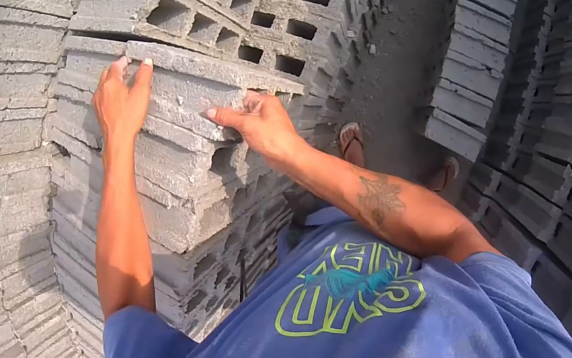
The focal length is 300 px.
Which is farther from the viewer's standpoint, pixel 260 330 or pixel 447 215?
pixel 447 215

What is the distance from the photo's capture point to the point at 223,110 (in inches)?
14.33

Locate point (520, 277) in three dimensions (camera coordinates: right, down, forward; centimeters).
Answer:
(22.0, 8.9, 20.9)

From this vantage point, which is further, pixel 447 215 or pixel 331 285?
pixel 447 215

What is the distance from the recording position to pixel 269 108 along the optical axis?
0.365 metres

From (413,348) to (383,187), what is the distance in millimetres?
210

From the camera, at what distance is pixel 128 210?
1.122ft

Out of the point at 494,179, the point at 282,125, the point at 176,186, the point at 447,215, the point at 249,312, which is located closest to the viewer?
the point at 249,312

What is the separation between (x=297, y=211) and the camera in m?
0.596

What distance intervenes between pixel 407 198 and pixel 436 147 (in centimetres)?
102.5

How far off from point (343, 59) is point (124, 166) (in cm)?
73.4

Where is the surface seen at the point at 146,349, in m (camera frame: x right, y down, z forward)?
(-0.138, 0.160, 0.234)

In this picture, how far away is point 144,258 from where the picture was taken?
0.350 meters

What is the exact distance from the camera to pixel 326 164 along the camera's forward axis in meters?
0.350

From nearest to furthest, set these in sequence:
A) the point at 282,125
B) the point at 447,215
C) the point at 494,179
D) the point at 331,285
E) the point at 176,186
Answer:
the point at 331,285
the point at 447,215
the point at 282,125
the point at 176,186
the point at 494,179

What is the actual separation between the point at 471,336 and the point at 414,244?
173 mm

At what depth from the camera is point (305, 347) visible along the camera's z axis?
180 millimetres

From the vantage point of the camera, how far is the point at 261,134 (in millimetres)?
348

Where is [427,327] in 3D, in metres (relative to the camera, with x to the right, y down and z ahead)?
(0.091, 0.095, 0.162)

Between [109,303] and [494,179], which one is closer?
[109,303]

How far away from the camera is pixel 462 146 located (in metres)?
0.808

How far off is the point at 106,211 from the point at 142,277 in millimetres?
95

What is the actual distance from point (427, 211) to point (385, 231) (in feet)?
0.190
